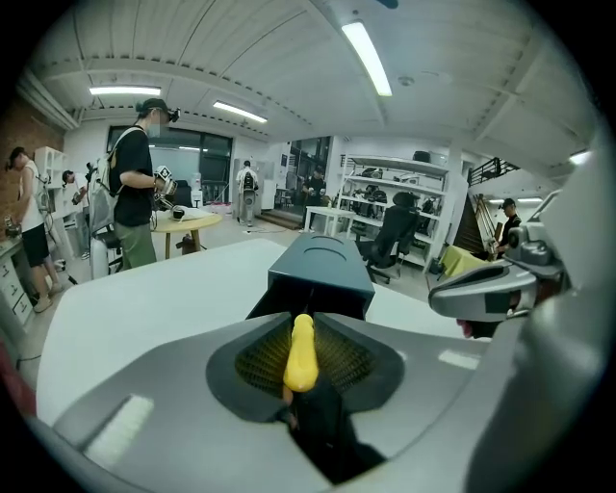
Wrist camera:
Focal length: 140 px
the spot at x=206, y=178 camera range	3.5 m
line length the spot at x=206, y=178 to the spot at x=300, y=111	3.1 m
the spot at x=416, y=179 z distance from camera	2.1 m
camera-to-spot at x=374, y=246 distance	1.5 m
farther item, the spot at x=200, y=193 vs the spot at x=300, y=111	the spot at x=200, y=193
est. distance the spot at x=416, y=179 to the spot at x=200, y=193	4.7 m
Euclidean the spot at x=374, y=246–the spot at x=198, y=131	5.0 m
